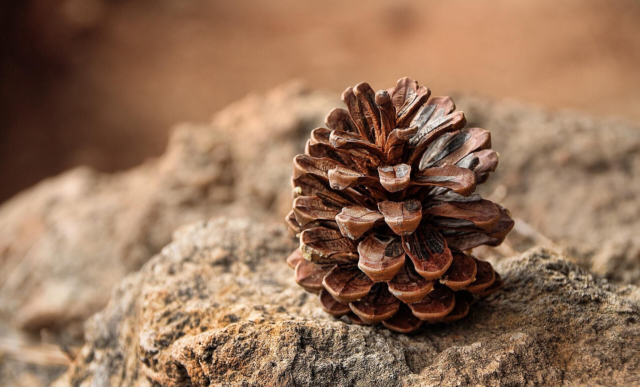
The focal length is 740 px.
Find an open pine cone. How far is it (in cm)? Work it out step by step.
Location: (394, 210)
Edge pixels: (398, 81), (398, 331)
Apparent span = 331 - 81 = 250 px
True span ≈ 7.2 cm
Distance from the camera = focal length · true span / apparent span = 740 · 7.2 / 250 = 21.3 cm
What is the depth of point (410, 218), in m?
0.198
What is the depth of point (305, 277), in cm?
22.3
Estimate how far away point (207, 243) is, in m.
0.272
